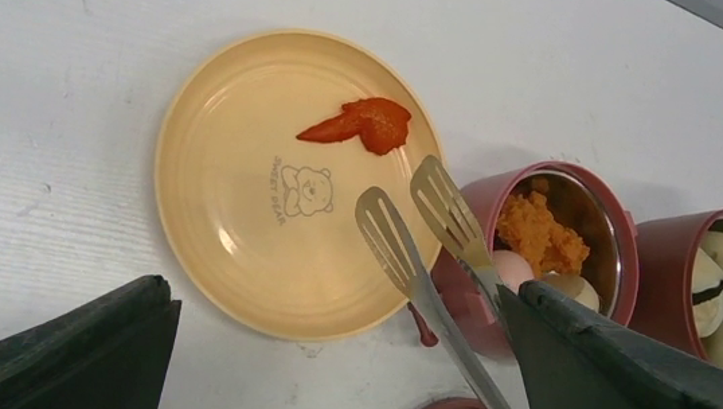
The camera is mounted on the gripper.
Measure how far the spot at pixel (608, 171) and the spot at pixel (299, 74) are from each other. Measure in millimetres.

309mm

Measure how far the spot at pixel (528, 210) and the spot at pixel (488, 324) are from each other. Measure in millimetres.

101mm

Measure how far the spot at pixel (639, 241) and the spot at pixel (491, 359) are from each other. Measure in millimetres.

154mm

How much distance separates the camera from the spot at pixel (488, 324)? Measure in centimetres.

38.1cm

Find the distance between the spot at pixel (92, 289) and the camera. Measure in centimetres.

32.7cm

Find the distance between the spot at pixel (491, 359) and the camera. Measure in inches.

17.4in

